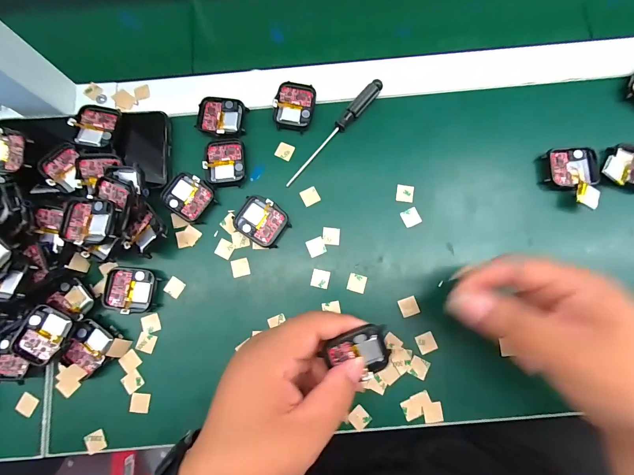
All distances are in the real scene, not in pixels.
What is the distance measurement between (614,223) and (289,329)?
308mm

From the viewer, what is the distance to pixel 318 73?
1.082 ft

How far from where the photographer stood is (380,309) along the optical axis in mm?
269

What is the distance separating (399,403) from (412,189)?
7.36 inches

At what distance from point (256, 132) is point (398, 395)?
269 mm

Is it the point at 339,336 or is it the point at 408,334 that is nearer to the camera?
the point at 339,336

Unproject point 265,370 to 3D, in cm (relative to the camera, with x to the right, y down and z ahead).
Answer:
(-3.0, 7.7, 17.6)

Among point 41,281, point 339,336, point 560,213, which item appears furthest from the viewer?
point 560,213

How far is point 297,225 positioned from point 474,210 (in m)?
0.16

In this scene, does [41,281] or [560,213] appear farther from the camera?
[560,213]

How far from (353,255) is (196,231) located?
0.15 metres

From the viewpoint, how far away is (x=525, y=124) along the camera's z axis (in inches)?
11.68

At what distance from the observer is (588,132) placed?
0.950 ft

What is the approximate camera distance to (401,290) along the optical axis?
270 millimetres

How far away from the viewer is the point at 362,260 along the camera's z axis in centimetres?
27.6

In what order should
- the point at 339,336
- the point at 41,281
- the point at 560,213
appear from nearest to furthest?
the point at 339,336 → the point at 41,281 → the point at 560,213

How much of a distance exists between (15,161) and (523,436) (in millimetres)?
595

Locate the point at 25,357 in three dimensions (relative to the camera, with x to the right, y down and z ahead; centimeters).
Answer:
(-24.0, 9.8, 25.1)

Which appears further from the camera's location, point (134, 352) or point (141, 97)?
point (141, 97)

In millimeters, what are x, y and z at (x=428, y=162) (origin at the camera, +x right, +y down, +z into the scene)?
(106, -71, 289)

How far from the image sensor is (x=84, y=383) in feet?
0.86

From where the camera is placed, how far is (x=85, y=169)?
0.26 metres

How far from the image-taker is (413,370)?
0.850 ft
